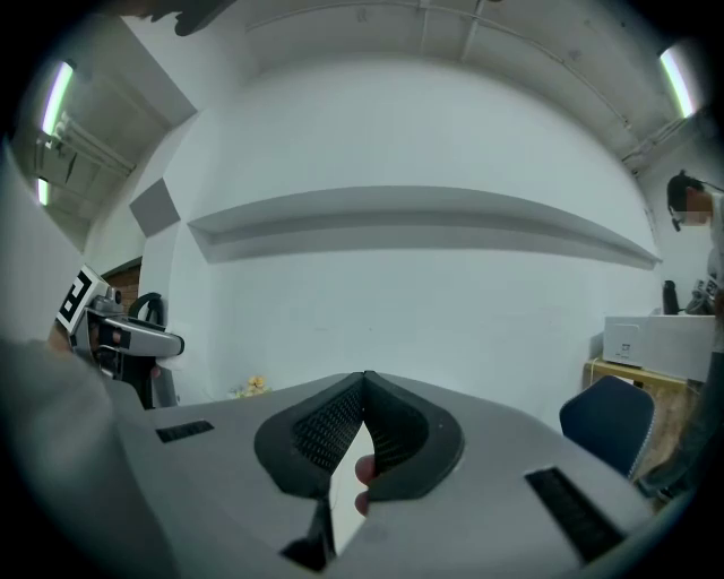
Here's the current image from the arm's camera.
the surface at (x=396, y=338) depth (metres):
0.572
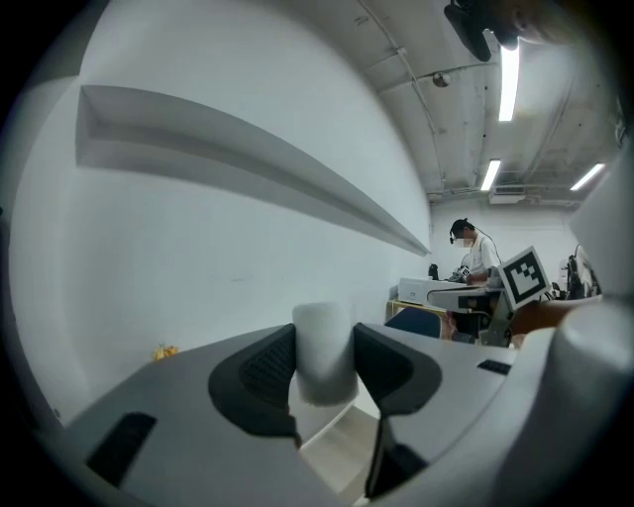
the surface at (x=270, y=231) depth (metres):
0.537
